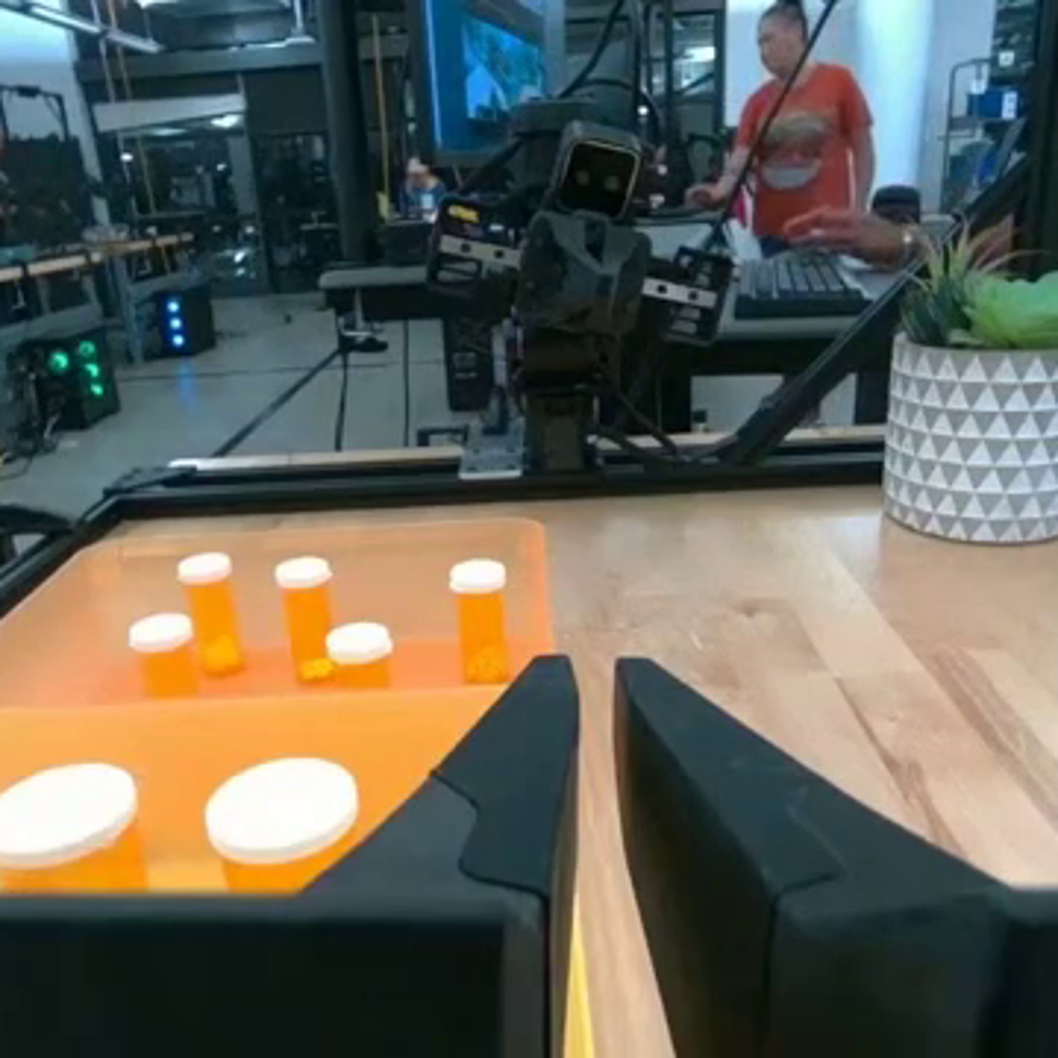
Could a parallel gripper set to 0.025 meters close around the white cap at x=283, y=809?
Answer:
no
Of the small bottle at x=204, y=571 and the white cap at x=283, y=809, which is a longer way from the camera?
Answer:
the small bottle
